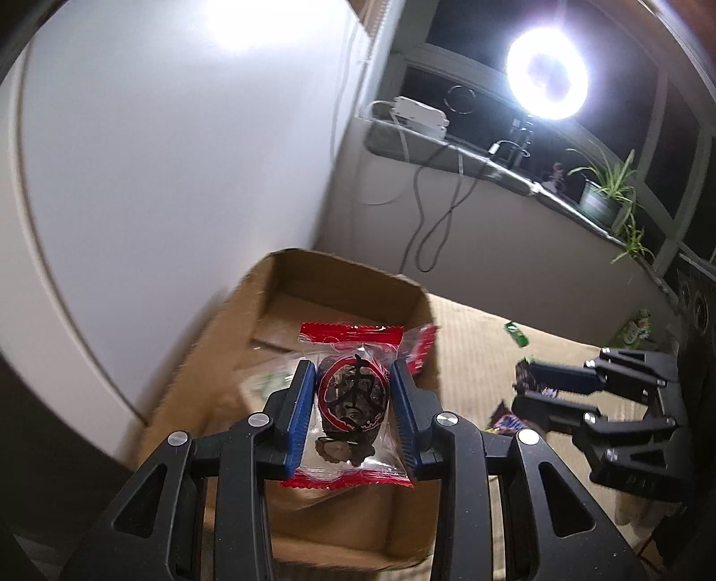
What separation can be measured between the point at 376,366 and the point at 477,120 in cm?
149.1

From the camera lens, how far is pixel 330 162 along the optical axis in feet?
1.70

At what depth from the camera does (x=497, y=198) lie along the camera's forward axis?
55.6 centimetres

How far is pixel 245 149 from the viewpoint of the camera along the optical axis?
0.656ft

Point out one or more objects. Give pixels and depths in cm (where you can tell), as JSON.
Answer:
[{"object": "plant", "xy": [603, 197]}, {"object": "open cardboard box", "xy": [287, 295], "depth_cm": 30.6}]

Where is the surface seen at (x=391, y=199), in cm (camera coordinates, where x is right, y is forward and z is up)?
(9.5, 62.1, 22.9)

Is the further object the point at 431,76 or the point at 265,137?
the point at 431,76

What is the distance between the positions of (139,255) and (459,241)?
0.66 meters

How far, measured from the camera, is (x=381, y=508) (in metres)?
0.15

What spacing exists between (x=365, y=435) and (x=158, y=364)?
0.529ft

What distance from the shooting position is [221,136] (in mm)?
160

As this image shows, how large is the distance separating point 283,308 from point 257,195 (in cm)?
12.4

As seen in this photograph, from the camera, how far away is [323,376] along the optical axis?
108 mm

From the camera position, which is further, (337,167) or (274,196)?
(337,167)

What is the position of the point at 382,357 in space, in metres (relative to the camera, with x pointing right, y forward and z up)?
(0.014, 0.121, -0.028)

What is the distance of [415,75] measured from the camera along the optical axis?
0.97 metres

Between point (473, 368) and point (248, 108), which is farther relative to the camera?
point (473, 368)

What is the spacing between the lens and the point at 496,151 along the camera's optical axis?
545 mm
